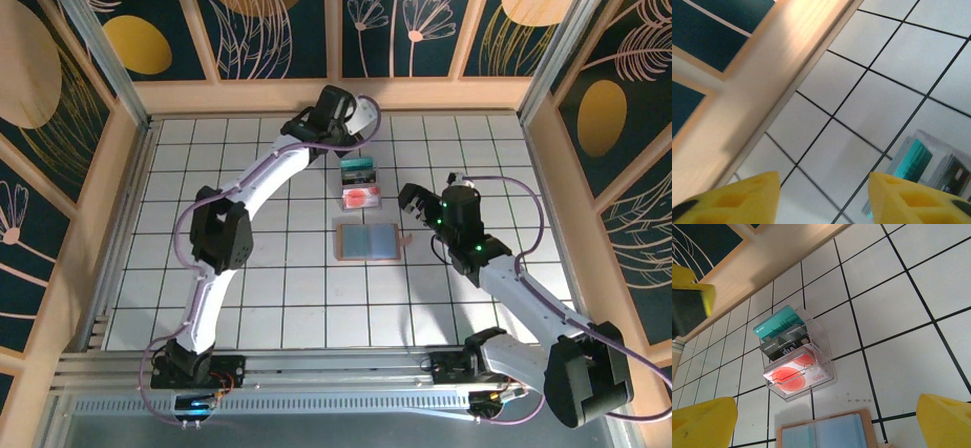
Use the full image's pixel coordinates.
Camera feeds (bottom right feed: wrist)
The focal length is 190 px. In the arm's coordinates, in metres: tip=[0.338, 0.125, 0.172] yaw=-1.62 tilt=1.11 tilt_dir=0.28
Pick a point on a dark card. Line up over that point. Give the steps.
Dark card: at (786, 346)
Spot straight below the gripper: (905, 428)
Gap right in the image ≈ -0.140 m
Gap up in the image ≈ 0.125 m
Image right, in the arm's axes = (cos(yaw), sin(yaw)) = (cos(-1.62), sin(-1.62)) = (-0.049, -0.999)
Image up, in the arm's axes = (-sin(yaw), cos(yaw)) = (0.999, -0.049)
Move = gap right × image right + gap up × image up = -0.140 × (-0.049, -0.999) + 0.125 × (0.999, -0.049) = (0.132, 0.134) m
Goal = tip + move = (0.338, 0.125) + (0.132, 0.134) = (0.470, 0.259) m
Distance to move = √(0.132² + 0.134²) = 0.188 m
Lined up already (within 0.02 m)? 0.188 ≥ 0.02, so no
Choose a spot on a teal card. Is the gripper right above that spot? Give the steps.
Teal card: at (777, 324)
Spot straight below the gripper: (905, 428)
Gap right in the image ≈ -0.149 m
Gap up in the image ≈ 0.162 m
Image right, in the arm's axes = (cos(yaw), sin(yaw)) = (cos(-1.62), sin(-1.62)) = (-0.049, -0.999)
Image up, in the arm's axes = (-sin(yaw), cos(yaw)) = (0.999, -0.049)
Move = gap right × image right + gap up × image up = -0.149 × (-0.049, -0.999) + 0.162 × (0.999, -0.049) = (0.169, 0.141) m
Goal = tip + move = (0.338, 0.125) + (0.169, 0.141) = (0.507, 0.266) m
Distance to move = √(0.169² + 0.141²) = 0.220 m
Lined up (within 0.02 m)? 0.220 ≥ 0.02, so no
